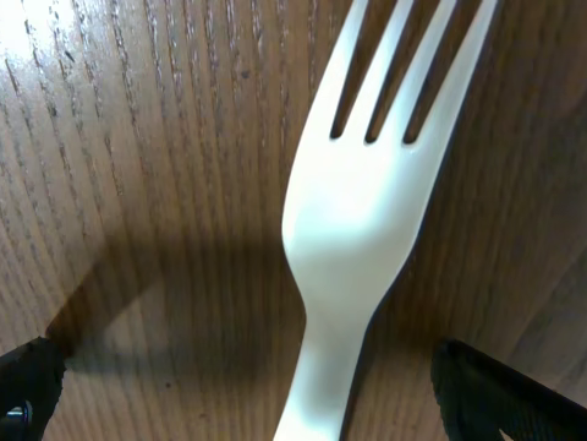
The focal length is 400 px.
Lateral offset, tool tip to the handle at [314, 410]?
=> right: 2.0 cm
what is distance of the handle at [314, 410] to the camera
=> approx. 10.6 cm
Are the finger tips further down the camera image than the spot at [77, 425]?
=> no
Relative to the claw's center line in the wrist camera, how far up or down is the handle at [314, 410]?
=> down: 2.0 cm
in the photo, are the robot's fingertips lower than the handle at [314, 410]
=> no
